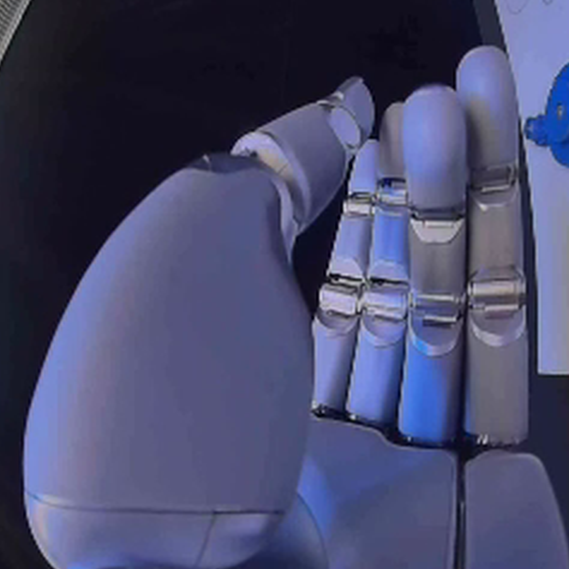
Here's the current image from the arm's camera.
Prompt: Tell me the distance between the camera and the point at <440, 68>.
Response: 53.5 cm

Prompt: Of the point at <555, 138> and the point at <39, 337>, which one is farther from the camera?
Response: the point at <39, 337>

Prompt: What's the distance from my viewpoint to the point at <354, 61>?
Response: 57.3 cm

